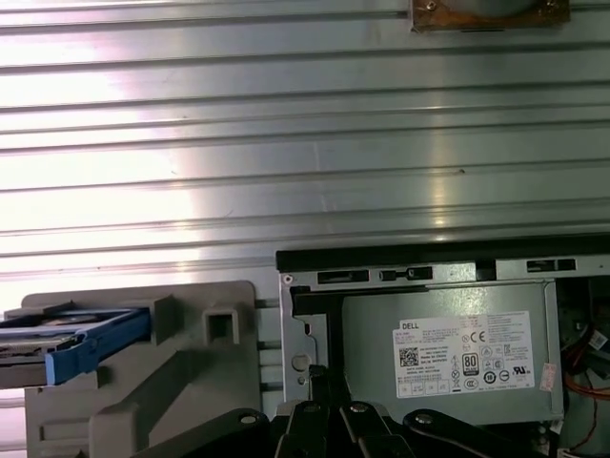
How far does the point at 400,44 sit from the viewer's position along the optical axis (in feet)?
1.220

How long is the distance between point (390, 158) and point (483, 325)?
205 millimetres

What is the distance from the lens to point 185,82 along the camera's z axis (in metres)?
0.365

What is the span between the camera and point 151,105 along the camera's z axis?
364mm

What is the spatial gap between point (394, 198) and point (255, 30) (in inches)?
8.43

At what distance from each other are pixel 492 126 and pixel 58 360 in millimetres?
402

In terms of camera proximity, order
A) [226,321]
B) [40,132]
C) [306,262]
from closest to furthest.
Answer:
1. [306,262]
2. [226,321]
3. [40,132]

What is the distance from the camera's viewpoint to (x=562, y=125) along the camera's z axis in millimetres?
375

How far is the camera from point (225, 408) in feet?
1.153

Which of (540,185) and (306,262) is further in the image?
(540,185)

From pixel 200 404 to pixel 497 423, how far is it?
0.842ft

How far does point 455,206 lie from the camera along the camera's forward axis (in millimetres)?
369

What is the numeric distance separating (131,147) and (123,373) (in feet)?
0.702

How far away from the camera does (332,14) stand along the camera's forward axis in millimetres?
370

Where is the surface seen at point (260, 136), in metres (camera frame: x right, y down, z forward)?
(-0.044, -0.094, 0.366)

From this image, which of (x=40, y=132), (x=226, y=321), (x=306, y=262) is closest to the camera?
(x=306, y=262)

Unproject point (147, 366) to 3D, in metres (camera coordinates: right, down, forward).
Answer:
(-0.147, 0.124, 0.349)

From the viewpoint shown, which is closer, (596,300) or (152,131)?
(596,300)

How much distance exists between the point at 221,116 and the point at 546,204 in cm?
33.3

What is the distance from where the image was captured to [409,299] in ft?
0.674

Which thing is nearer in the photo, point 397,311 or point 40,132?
point 397,311

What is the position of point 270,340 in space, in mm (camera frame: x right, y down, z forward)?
(-34, 102, 360)

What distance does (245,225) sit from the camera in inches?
14.31
